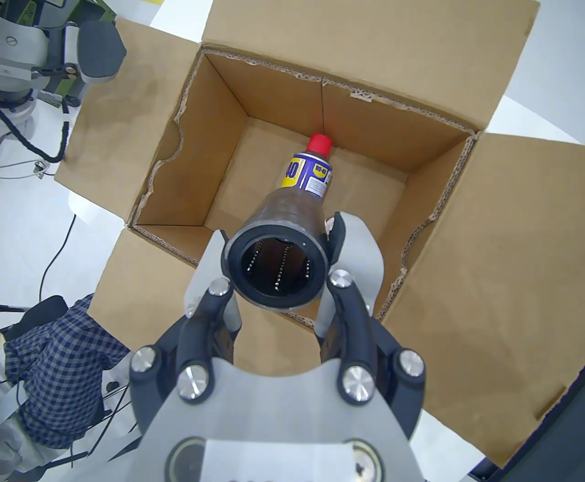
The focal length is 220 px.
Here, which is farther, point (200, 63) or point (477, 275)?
point (200, 63)

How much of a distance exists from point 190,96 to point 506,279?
0.352 m

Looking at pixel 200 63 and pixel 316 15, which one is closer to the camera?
pixel 316 15

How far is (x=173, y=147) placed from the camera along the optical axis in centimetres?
26.9

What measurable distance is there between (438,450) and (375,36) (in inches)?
23.62

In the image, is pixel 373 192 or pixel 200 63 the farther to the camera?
pixel 373 192

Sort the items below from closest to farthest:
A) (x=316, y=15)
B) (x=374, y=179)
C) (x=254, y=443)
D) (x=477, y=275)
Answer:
(x=254, y=443) < (x=477, y=275) < (x=316, y=15) < (x=374, y=179)

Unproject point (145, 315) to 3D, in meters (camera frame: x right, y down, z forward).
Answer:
(-0.153, 0.095, 0.238)

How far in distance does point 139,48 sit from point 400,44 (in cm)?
28.7

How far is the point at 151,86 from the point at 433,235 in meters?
0.340

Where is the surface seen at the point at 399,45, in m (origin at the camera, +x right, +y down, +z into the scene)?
(0.105, -0.165, 0.179)

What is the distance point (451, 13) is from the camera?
162mm

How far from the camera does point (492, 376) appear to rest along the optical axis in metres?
0.133

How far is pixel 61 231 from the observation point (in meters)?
1.261

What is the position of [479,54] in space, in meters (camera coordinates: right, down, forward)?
(0.169, -0.151, 0.162)

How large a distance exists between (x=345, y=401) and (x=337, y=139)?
0.337m

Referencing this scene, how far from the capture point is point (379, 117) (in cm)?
22.4

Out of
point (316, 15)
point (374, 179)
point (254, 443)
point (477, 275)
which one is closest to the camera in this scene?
point (254, 443)

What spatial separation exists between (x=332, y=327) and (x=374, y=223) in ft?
0.949

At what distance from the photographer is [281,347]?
0.696ft

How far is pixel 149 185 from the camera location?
10.25 inches

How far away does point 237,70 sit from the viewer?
25.1cm

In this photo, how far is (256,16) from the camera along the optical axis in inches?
8.29
